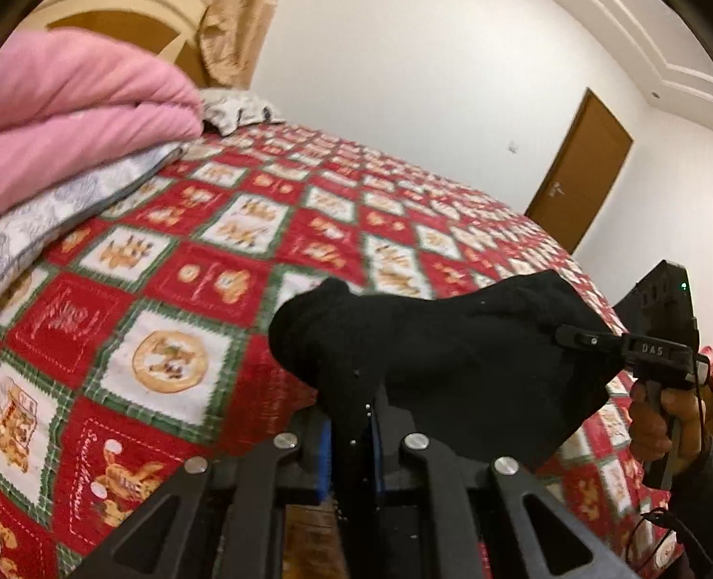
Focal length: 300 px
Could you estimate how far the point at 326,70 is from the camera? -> 5.4 feet
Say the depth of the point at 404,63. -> 5.4 feet
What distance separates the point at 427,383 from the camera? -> 0.5 feet
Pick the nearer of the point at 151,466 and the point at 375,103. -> the point at 151,466
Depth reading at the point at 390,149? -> 6.7 feet
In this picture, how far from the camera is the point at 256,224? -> 1.1 feet
